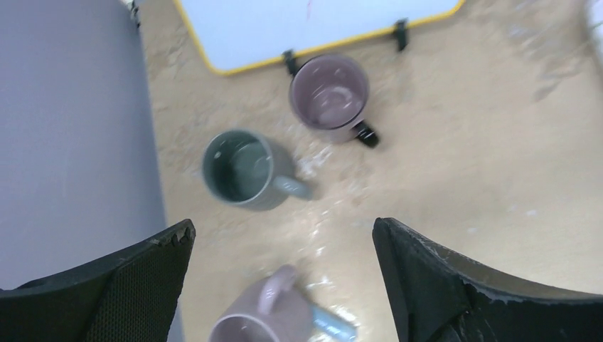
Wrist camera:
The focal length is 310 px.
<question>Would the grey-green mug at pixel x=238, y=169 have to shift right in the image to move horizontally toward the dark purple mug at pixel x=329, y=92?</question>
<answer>Yes.</answer>
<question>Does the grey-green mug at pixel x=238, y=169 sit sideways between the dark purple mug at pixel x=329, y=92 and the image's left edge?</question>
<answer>Yes.</answer>
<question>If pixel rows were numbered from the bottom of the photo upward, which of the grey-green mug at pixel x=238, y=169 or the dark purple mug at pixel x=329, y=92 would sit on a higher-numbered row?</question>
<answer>The dark purple mug.</answer>
